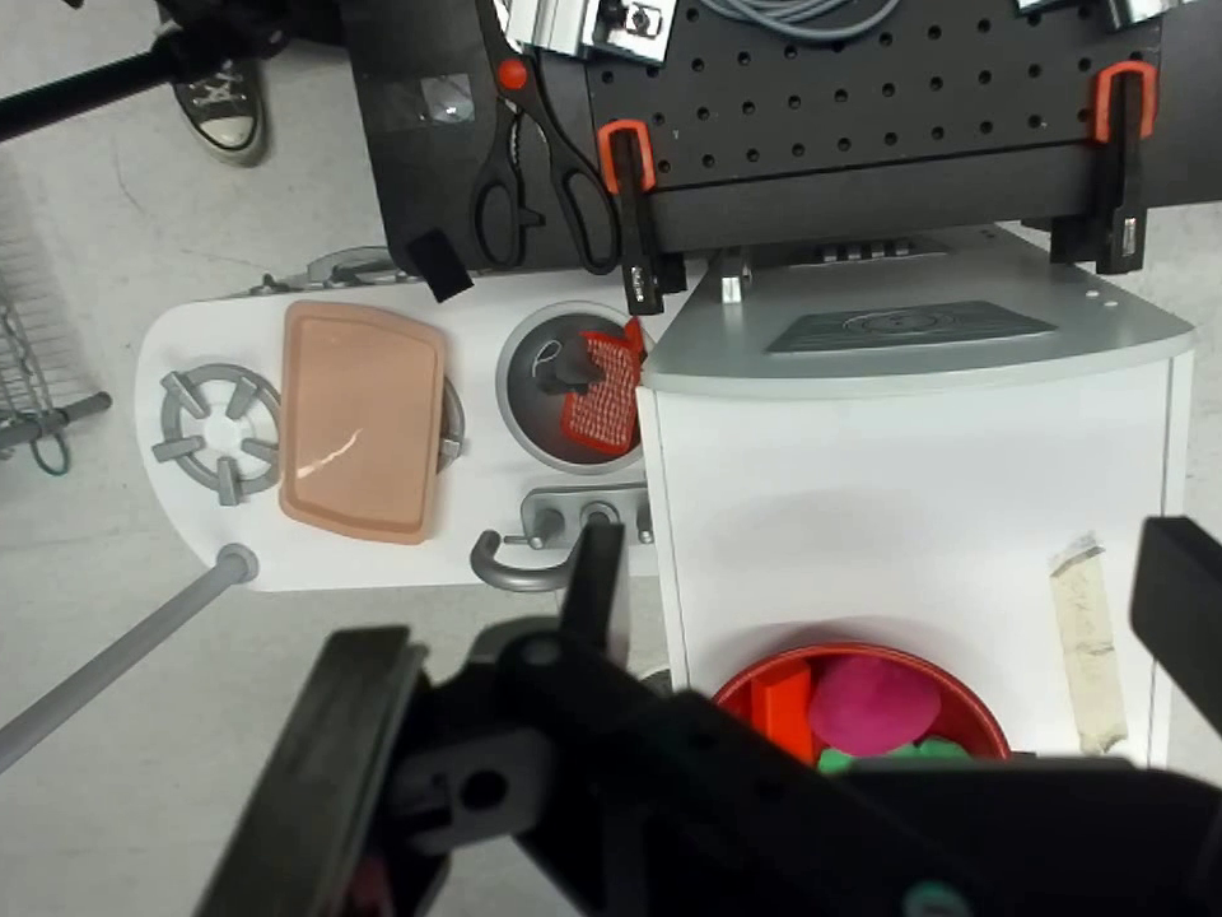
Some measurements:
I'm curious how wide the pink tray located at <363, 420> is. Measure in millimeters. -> 156 millimeters
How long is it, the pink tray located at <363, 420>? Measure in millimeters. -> 227 millimeters
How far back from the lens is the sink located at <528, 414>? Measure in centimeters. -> 88.3 centimeters
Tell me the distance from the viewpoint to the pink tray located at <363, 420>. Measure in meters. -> 0.863 meters
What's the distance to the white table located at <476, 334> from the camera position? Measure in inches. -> 33.5 inches
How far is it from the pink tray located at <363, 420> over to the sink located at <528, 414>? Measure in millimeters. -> 150 millimeters
